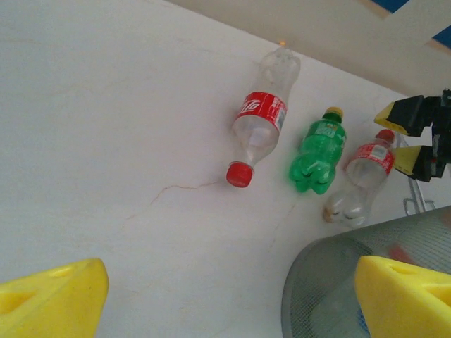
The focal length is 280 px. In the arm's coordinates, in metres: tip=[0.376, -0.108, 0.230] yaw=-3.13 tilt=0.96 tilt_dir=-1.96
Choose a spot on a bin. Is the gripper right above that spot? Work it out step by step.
Bin: pixel (325, 282)
Spot straight below the gripper: (123, 282)
Offset right in the image ≈ 0.209 m
Offset up in the image ≈ 0.000 m
Image right, in the arm's axes = (cos(yaw), sin(yaw)) = (cos(-3.13), sin(-3.13)) = (-1.000, -0.012)
Image up, in the arm's axes = (-sin(yaw), cos(yaw)) = (0.012, -1.000)
Move = offset right × image right + offset up × image up = 0.209 × (-1.000, -0.012) + 0.000 × (0.012, -1.000) = (-0.209, -0.003) m
Target = tip + move = (0.376, -0.108) + (-0.209, -0.003) = (0.167, -0.111) m
Length of the move = √((-0.209)² + (-0.003)²) = 0.209 m
Lined up (within 0.02 m)? 0.209 ≥ 0.02, so no
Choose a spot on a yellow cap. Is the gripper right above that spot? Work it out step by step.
Yellow cap: pixel (335, 110)
Spot straight below the gripper: (123, 282)
Offset right in the image ≈ 0.291 m
Offset up in the image ≈ 0.261 m
Image right, in the arm's axes = (cos(yaw), sin(yaw)) = (cos(-3.13), sin(-3.13)) = (-1.000, -0.012)
Image up, in the arm's axes = (-sin(yaw), cos(yaw)) = (0.012, -1.000)
Move = offset right × image right + offset up × image up = 0.291 × (-1.000, -0.012) + 0.261 × (0.012, -1.000) = (-0.288, -0.264) m
Target = tip + move = (0.376, -0.108) + (-0.288, -0.264) = (0.088, -0.372) m
Length of the move = √((-0.288)² + (-0.264)²) = 0.391 m
Lined up (within 0.02 m)? 0.391 ≥ 0.02, so no
